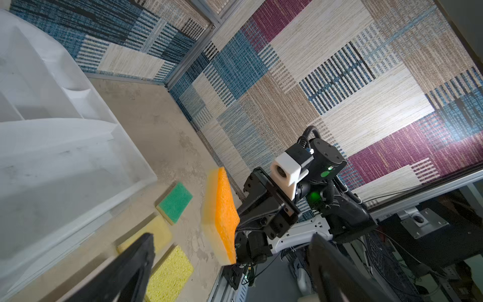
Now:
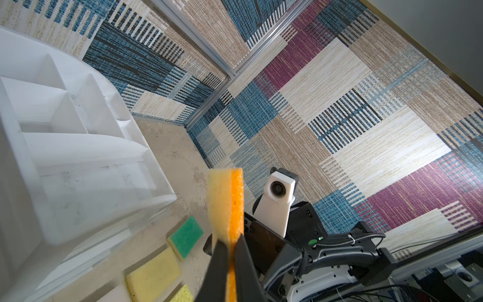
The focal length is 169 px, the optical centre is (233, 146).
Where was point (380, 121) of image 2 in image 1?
[373, 79]
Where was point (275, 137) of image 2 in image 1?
[263, 97]
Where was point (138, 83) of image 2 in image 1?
[99, 34]
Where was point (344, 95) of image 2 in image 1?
[340, 49]
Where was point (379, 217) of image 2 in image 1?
[357, 173]
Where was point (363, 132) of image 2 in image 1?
[354, 92]
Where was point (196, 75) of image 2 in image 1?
[172, 21]
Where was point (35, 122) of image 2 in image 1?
out of view
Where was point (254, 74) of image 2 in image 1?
[242, 21]
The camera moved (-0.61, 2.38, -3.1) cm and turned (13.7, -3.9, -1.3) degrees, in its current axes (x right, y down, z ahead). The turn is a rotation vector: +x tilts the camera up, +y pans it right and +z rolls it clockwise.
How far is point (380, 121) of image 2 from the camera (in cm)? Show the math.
Match in image 1: (373, 79)
Lens distortion: small
Without the rotation = (373, 79) rotated by (-13.7, 3.9, 1.3) degrees = (385, 123)
Shift in x = 385 - 380 = 5 px, too small to triangulate
Depth: about 66.2 cm
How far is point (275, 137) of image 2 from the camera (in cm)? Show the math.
Match in image 1: (263, 97)
Lens distortion: small
Without the rotation = (263, 97) rotated by (-13.7, 3.9, 1.3) degrees = (274, 139)
Shift in y = 139 - 137 = 2 px, too small to triangulate
Depth: about 81.9 cm
